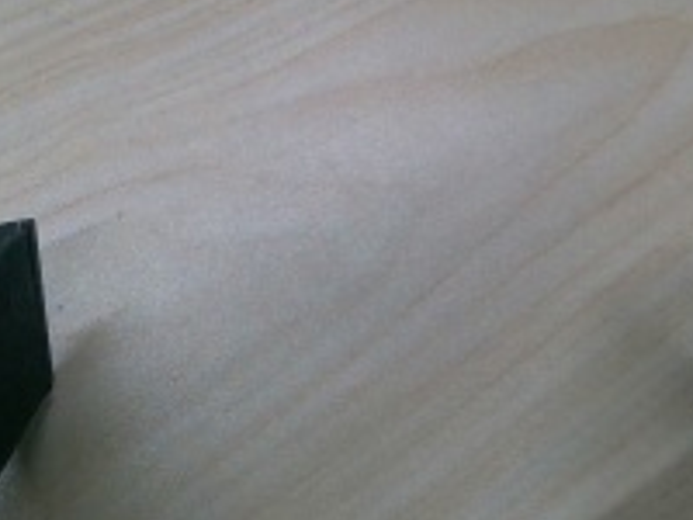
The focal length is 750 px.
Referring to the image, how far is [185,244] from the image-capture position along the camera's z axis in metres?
0.11

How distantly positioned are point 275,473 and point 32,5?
0.296 ft

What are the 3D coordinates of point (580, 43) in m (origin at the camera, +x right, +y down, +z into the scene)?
(0.039, -0.036, 0.126)

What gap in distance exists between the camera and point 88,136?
11.7 centimetres

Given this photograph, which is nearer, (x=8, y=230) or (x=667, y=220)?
(x=8, y=230)

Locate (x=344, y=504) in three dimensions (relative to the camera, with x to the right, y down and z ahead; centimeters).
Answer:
(0.0, 3.1, 9.6)

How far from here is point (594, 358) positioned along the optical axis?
105 millimetres

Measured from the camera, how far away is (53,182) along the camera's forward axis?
0.11 metres

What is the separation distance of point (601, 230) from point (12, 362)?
3.22 inches

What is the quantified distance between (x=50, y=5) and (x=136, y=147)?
0.04m

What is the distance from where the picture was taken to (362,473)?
9.8 centimetres

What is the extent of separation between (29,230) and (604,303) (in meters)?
0.08

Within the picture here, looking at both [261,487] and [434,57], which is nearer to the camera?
[261,487]

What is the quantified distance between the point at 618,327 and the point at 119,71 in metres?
0.09

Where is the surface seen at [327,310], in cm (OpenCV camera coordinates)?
(-0.3, 0.7, 10.6)

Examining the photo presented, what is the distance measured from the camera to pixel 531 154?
0.12 m

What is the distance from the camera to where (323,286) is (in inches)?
4.25

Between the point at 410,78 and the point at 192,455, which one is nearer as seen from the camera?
the point at 192,455

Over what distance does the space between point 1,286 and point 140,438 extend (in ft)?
0.10

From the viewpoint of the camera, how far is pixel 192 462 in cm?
9.8

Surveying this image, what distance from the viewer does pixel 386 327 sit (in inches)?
4.16
